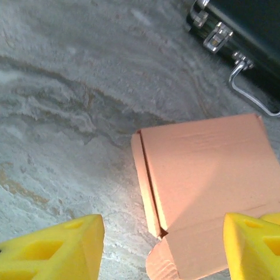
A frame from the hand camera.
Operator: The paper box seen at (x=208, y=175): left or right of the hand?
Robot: right
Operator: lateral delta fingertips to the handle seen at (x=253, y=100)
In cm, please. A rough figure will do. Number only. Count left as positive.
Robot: -14
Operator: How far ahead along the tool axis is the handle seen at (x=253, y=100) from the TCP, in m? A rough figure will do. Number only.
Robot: 0.26
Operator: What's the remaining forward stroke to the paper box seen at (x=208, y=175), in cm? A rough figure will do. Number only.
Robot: 12
